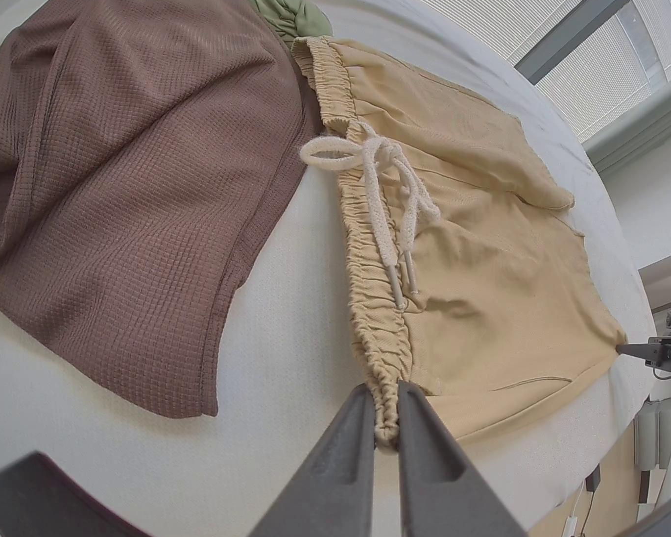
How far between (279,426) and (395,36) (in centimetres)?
53.2

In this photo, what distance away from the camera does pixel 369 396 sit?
0.080m

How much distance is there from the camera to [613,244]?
44.6 centimetres

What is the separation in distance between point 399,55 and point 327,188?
12.05 inches

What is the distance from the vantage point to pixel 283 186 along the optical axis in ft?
0.534

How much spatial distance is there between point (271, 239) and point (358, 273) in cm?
6.6

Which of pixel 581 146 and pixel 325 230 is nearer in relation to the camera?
pixel 325 230

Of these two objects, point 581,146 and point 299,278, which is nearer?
point 299,278

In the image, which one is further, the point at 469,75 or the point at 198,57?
the point at 469,75

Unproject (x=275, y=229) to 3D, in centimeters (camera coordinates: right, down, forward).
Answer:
(-3.7, -2.4, 15.6)

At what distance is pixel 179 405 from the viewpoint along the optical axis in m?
0.091

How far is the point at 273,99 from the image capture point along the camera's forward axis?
160 millimetres

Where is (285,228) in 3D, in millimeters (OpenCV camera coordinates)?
(-32, -25, 159)

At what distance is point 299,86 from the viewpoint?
0.181 metres

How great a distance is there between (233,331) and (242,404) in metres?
0.036

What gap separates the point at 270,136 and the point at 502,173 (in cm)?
23.2

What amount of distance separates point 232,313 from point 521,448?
245 mm

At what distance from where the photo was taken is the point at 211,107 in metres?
0.133

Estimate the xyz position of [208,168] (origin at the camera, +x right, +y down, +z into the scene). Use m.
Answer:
(-0.073, -0.054, 0.131)

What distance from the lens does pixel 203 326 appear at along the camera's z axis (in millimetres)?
104

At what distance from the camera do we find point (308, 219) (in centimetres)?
16.6

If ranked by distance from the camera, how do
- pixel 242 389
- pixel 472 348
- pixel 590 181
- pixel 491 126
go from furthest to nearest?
pixel 590 181, pixel 491 126, pixel 472 348, pixel 242 389

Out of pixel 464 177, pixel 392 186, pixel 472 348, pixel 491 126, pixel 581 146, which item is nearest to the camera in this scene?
pixel 392 186
